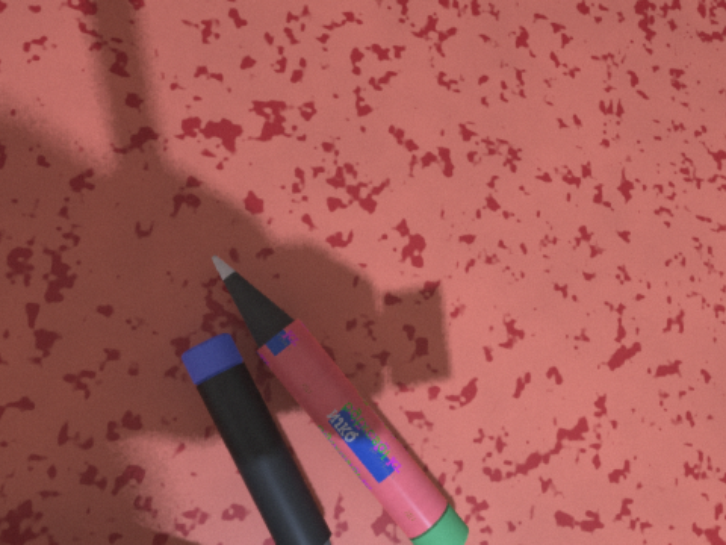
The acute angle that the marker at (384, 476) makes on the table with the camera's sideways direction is 50 deg.
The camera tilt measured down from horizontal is 74 deg.
